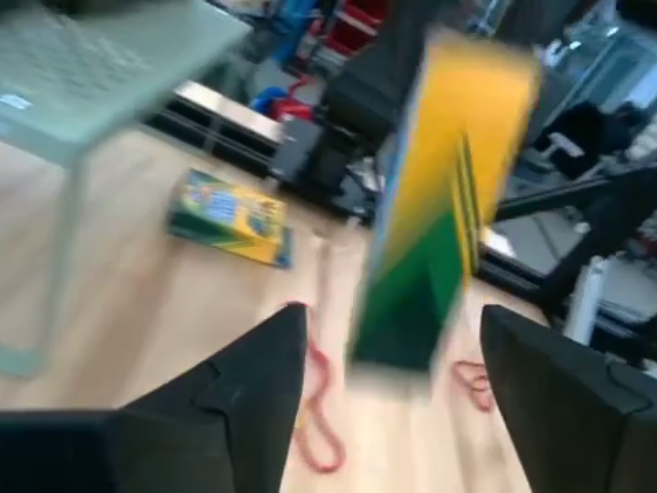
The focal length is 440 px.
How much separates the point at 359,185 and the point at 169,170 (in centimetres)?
22.9

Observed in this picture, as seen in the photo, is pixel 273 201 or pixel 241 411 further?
pixel 273 201

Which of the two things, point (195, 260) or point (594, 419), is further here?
point (195, 260)

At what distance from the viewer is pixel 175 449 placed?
0.047 metres

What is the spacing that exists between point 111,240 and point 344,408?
0.728ft

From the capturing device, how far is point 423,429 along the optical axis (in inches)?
13.70

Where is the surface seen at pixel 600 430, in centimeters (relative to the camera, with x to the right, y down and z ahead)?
(3.9, 2.6, 6.0)

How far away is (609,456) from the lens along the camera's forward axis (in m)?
0.058

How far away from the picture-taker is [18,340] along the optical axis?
26.4 cm

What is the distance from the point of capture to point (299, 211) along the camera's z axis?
51.6 cm

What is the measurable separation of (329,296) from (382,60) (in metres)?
0.253

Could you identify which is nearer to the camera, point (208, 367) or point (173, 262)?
point (208, 367)

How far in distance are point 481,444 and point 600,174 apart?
354mm

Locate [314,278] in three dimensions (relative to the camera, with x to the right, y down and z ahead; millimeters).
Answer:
(-13, 31, 434)

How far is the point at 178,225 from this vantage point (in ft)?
1.285

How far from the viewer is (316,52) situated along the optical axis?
3.385 metres

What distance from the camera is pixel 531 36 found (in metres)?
0.142
